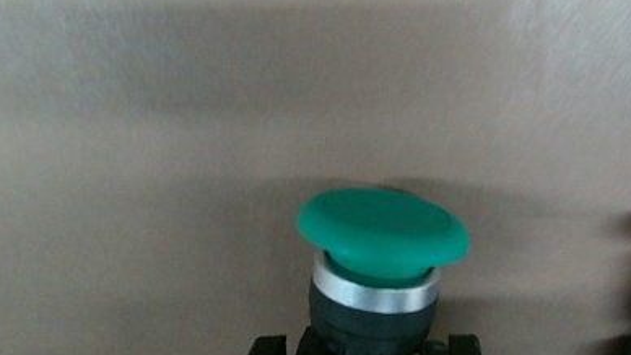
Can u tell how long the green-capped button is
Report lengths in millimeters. 35 mm.
